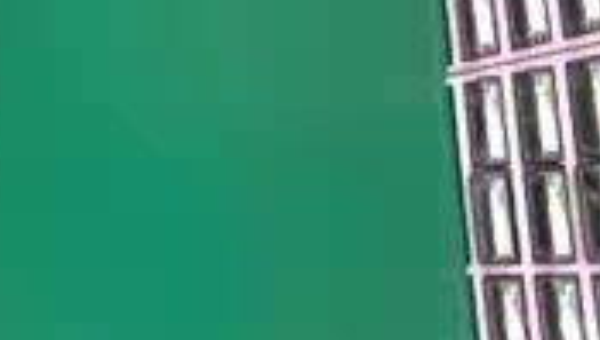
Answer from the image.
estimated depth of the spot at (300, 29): 51.3 cm.
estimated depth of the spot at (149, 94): 40.0 cm.
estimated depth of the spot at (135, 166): 38.7 cm.
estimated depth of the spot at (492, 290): 63.5 cm.
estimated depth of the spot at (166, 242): 39.9 cm.
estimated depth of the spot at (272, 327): 45.8 cm.
